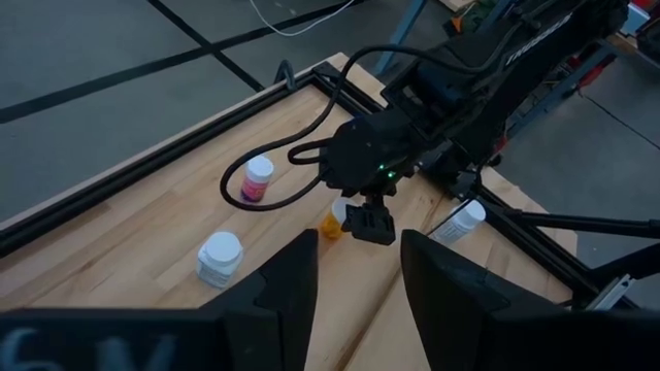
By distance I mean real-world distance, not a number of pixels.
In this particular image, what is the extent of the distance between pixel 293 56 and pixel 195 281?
2.255m

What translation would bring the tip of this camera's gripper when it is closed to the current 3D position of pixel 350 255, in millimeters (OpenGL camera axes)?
(19, -89, -439)

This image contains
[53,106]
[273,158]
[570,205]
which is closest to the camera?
[273,158]

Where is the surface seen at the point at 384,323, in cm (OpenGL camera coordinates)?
(7.1, -18.4, -45.6)

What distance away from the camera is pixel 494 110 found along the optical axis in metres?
0.572

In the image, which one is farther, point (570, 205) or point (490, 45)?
point (570, 205)

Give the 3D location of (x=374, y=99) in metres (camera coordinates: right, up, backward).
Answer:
(0.106, 0.223, -0.833)

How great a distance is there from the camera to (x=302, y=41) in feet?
8.442

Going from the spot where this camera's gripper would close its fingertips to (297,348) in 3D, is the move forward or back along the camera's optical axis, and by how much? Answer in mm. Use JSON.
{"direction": "back", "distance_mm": 37}

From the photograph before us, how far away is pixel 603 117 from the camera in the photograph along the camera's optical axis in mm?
3924

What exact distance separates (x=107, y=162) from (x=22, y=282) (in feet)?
4.040

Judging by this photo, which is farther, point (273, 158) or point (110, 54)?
point (110, 54)

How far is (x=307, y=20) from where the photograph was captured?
278.7 cm

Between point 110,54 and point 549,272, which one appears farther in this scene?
point 110,54

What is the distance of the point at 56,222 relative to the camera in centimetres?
41.0

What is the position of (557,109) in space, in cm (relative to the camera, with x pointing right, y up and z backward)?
(241.6, 85.0, -355.0)

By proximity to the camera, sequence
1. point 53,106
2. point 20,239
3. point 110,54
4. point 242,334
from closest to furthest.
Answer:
point 242,334 < point 20,239 < point 53,106 < point 110,54

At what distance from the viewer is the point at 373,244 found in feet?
1.900

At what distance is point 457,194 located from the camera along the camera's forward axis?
2.355 ft

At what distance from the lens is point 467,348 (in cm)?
6.6

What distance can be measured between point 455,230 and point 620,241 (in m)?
2.585

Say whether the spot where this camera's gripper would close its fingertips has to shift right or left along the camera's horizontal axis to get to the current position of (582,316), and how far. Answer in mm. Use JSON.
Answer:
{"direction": "right", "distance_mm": 21}

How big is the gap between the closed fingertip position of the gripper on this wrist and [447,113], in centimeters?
27.1

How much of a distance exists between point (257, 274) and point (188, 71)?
2.134 metres

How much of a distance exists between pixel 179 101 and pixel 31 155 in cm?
67.8

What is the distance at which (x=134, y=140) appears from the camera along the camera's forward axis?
1.521 meters

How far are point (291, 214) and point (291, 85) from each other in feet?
1.010
